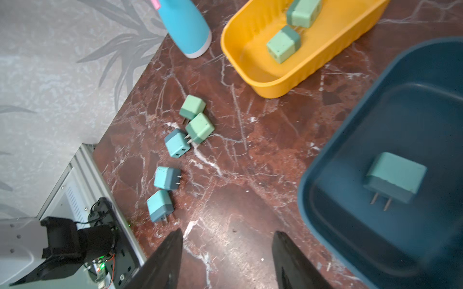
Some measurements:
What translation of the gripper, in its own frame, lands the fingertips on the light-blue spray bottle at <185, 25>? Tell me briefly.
It's 8.7 cm left, 14.5 cm up and 33.8 cm forward.
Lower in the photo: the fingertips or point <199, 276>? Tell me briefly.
In the photo, point <199, 276> appears lower than the fingertips.
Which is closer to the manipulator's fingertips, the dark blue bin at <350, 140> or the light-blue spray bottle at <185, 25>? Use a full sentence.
Measured against the dark blue bin at <350, 140> and the light-blue spray bottle at <185, 25>, the gripper tips sit closer to the dark blue bin.
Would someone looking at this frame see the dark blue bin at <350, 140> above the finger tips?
Yes.
